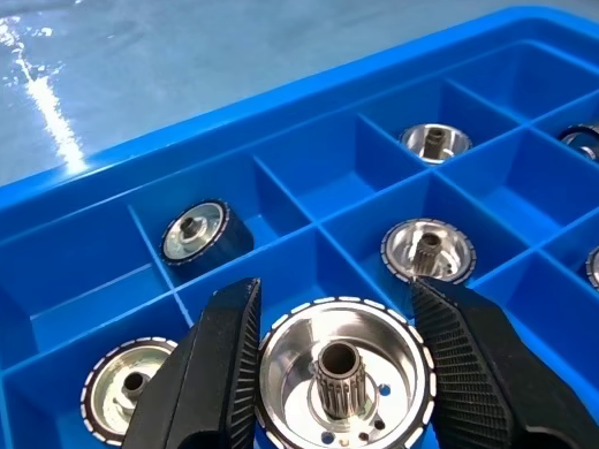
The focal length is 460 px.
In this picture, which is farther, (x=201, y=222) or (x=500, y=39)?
(x=500, y=39)

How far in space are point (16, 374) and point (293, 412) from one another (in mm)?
92

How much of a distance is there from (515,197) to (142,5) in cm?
35.6

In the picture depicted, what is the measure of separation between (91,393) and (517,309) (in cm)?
15.0

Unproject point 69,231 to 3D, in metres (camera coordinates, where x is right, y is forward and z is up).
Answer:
(-0.082, 0.158, -0.003)

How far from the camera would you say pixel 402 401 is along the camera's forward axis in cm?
8.3

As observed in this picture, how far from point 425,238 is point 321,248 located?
0.04m

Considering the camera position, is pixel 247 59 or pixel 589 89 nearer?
pixel 589 89

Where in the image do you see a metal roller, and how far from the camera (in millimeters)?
(342, 392), 79 millimeters

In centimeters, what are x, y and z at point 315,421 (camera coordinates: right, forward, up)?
(0.3, 8.2, -3.7)

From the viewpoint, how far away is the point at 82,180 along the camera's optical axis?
152mm

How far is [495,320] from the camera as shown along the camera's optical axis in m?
0.08

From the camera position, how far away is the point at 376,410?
0.08 m

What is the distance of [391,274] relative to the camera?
0.543 ft

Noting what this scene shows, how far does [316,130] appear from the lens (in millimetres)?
199

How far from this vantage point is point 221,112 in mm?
178

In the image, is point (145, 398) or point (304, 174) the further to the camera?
point (304, 174)

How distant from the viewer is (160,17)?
0.38m
